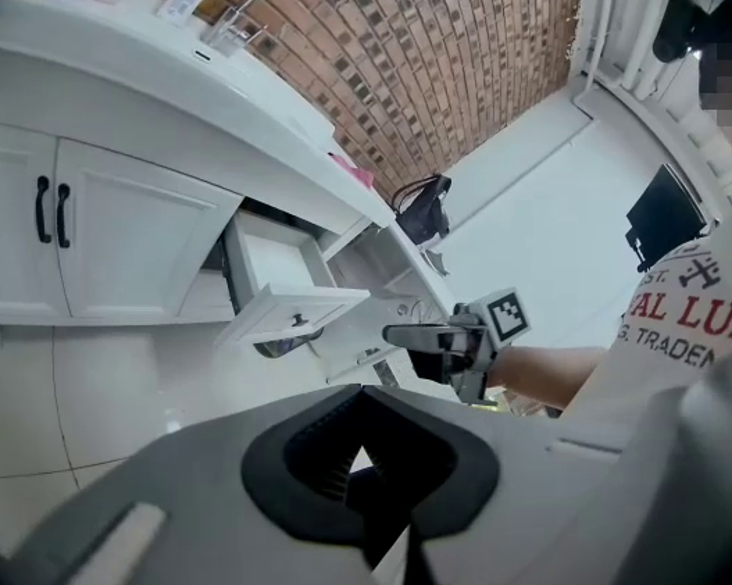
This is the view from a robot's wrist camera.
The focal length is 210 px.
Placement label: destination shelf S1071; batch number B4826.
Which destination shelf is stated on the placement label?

Shelf S1071

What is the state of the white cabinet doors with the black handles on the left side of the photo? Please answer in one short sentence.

The cabinet doors are shut.

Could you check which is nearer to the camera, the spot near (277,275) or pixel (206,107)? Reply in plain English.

It's pixel (206,107).

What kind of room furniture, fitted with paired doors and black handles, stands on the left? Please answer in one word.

Cabinet

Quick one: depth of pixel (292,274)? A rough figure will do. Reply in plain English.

0.52 m, roughly.

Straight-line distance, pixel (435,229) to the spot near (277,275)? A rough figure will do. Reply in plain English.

I get 0.88 m.

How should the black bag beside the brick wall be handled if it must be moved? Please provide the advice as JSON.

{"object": "black bag", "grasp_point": "handles", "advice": ["Grip the handles securely", "Lift slowly and keep the bag upright", "Avoid snagging the handles on nearby surfaces"]}

